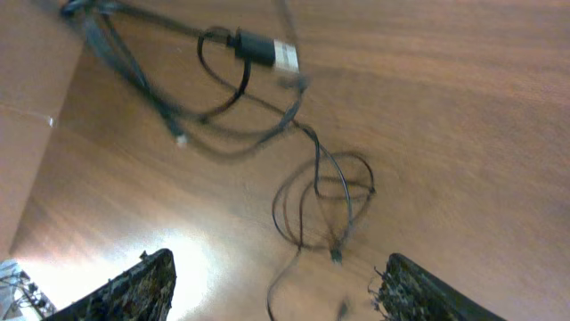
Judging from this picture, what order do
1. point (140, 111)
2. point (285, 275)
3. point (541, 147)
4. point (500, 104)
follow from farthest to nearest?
1. point (140, 111)
2. point (285, 275)
3. point (500, 104)
4. point (541, 147)

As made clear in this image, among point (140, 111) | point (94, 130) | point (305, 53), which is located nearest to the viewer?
point (305, 53)

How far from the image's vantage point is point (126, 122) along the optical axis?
652 millimetres

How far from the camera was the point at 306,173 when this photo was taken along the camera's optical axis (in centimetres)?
43.7

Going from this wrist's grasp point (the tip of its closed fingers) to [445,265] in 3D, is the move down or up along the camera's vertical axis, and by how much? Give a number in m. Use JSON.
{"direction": "down", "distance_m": 0.090}

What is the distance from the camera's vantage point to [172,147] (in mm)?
573

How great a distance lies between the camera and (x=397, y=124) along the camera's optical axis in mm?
392

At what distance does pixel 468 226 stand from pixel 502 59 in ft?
0.683

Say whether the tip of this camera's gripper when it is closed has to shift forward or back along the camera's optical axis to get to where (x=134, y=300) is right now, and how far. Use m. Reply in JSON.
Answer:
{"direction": "back", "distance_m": 0.025}

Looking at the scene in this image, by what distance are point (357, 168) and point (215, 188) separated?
0.250 meters

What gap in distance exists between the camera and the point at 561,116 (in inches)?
12.46

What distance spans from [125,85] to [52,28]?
0.266 meters

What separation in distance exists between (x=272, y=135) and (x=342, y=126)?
11.7 cm

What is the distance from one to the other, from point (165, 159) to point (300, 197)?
0.303 meters

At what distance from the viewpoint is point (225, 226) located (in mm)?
486

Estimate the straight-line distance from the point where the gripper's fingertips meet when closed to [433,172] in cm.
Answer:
32.9

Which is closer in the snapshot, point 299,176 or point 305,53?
point 299,176

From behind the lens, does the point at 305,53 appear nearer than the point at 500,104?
No

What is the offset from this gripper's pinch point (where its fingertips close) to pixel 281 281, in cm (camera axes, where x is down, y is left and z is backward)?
(14.4, 0.1, -33.1)

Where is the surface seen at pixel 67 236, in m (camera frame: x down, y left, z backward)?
(0.182, 0.510, -0.679)

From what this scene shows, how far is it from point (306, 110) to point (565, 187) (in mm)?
322

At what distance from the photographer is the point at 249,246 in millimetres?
459

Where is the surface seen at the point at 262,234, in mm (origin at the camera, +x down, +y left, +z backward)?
(117, 32, -453)

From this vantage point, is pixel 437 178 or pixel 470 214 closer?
pixel 470 214

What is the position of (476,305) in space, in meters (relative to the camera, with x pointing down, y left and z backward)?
(0.031, -0.042, -0.062)

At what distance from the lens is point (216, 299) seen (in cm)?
46.9

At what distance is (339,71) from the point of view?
44.3cm
